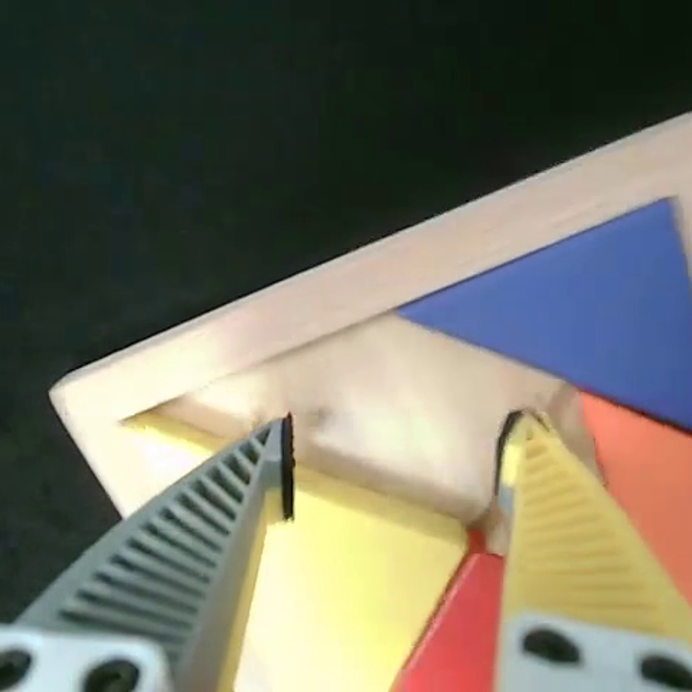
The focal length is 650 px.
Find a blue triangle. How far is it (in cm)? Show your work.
Location: (601, 310)
Edges: (562, 378), (628, 212)
Apparent span = √((628 − 562)² + (378 − 212)²) = 179 px
Physical span ≈ 3.3 cm
Distance from the camera = focal length × physical span ÷ apparent span = 650 × 3.3 ÷ 179 = 12.0 cm
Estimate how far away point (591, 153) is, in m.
0.115
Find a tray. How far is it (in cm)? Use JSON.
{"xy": [385, 267], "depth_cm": 12.2}
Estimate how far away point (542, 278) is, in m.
0.122
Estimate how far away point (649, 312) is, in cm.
12.4
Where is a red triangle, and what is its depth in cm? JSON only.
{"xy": [451, 649], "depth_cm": 14.5}
